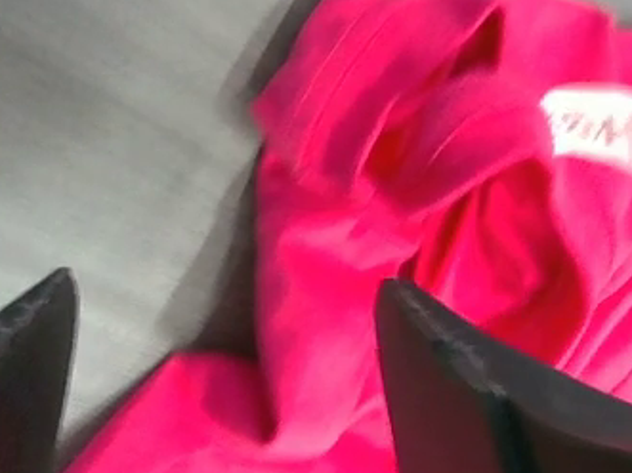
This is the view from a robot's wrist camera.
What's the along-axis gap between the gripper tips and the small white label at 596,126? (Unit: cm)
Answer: In the pointing direction, the distance still to close between the jaws and the small white label at 596,126 is 7.5 cm.
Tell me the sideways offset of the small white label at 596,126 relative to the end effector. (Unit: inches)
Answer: Measured left/right from the fingertips, the small white label at 596,126 sits 4.2 in right.
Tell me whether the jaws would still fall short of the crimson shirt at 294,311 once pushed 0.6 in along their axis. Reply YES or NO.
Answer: YES
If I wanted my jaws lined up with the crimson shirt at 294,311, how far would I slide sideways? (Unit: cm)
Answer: The left/right gap between the gripper fingers and the crimson shirt at 294,311 measures 1.7 cm right.
